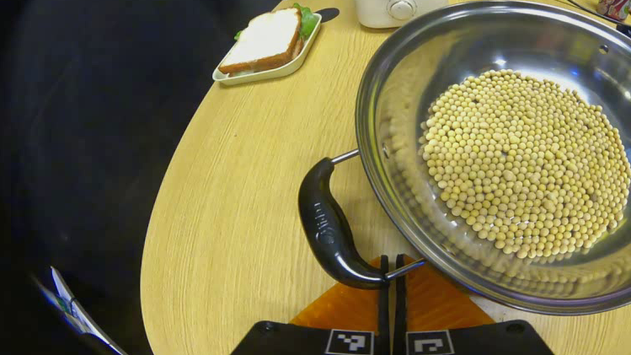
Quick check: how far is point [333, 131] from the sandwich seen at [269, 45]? approx. 15.2 cm
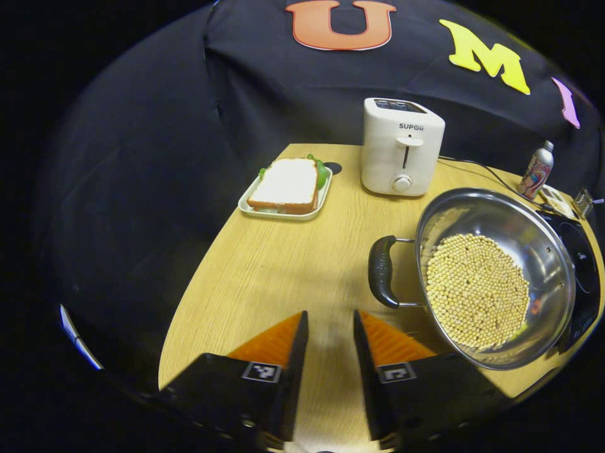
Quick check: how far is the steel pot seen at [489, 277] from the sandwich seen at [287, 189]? approx. 30.4 cm
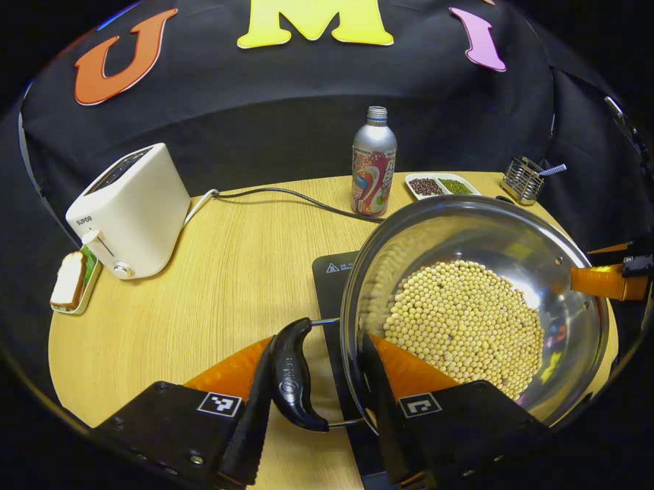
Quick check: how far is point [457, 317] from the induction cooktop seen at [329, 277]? approx. 13.0 cm
